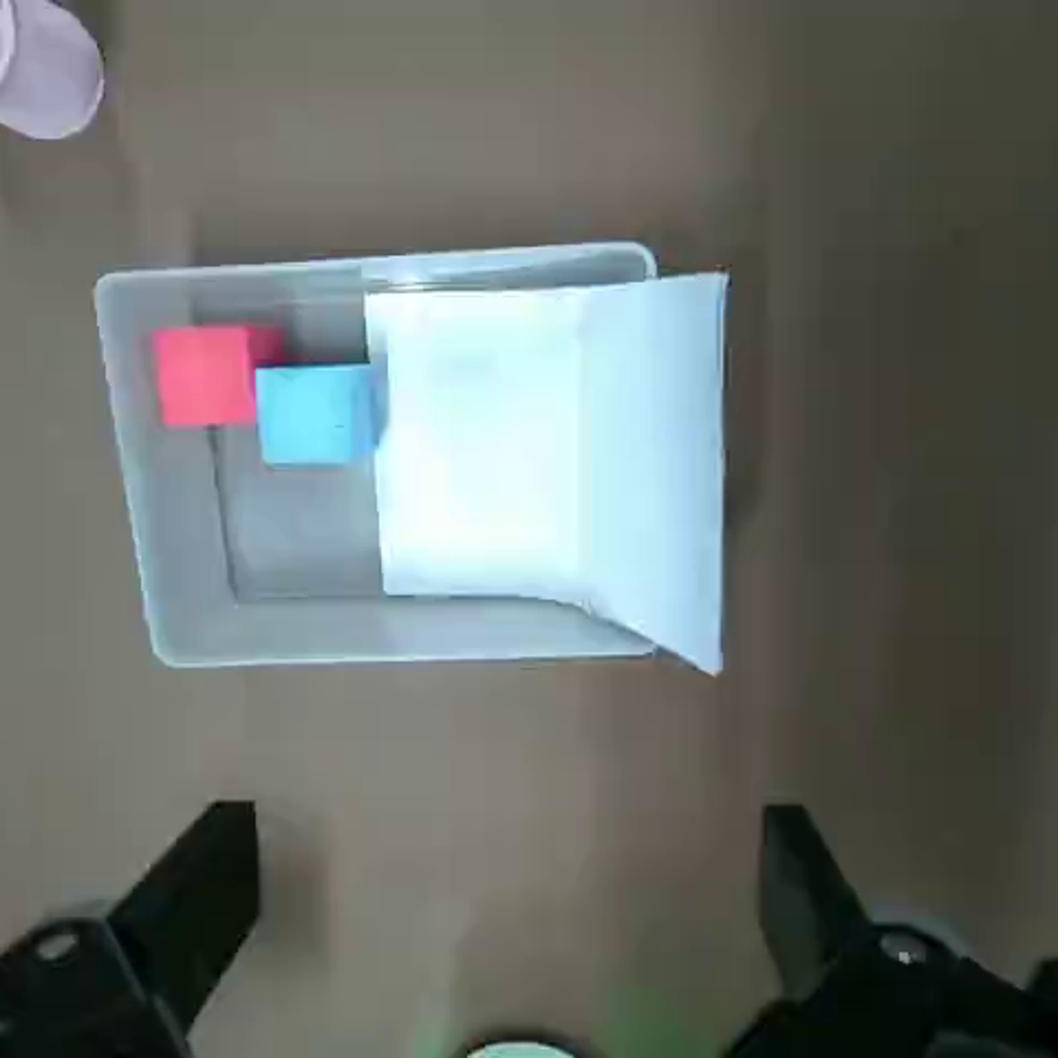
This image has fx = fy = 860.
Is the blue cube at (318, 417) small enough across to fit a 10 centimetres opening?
yep
